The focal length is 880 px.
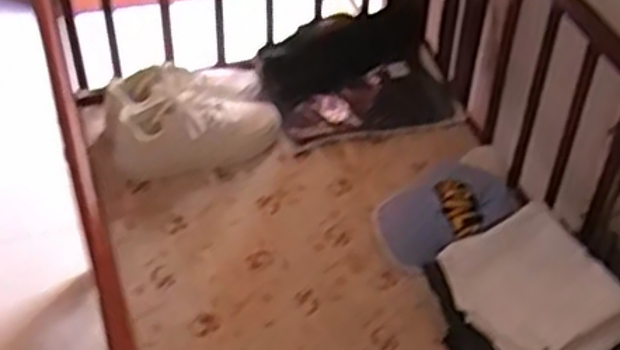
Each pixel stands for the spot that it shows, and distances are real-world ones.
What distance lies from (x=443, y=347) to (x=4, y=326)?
98.4cm

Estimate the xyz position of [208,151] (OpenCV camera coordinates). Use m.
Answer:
(-0.164, -0.039, 1.425)

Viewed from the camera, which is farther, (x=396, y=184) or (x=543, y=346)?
(x=396, y=184)

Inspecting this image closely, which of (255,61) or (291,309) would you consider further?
(255,61)

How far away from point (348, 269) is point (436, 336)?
0.17 m

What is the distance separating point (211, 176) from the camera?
1.46 meters

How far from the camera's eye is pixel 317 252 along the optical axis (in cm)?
132.4

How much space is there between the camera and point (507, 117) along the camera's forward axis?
1.46m

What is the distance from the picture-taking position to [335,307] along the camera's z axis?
1.26 m

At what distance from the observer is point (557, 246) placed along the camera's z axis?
3.822 feet

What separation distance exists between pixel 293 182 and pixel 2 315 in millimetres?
775

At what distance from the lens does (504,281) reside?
1152mm

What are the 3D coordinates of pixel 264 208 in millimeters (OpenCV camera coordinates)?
(-71, 53, 1383)

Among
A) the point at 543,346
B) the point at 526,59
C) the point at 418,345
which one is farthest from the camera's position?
the point at 526,59

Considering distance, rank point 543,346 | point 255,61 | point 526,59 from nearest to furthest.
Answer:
1. point 543,346
2. point 526,59
3. point 255,61

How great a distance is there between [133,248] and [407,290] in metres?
0.41

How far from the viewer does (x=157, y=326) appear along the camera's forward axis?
4.033ft

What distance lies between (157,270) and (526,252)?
52.6 cm

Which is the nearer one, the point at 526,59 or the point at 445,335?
the point at 445,335

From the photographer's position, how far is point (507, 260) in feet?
3.82

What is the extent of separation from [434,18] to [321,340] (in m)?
0.70

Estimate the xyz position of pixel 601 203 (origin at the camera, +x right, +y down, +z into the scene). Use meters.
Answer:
(0.403, 0.039, 1.199)

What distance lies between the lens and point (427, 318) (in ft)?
4.08
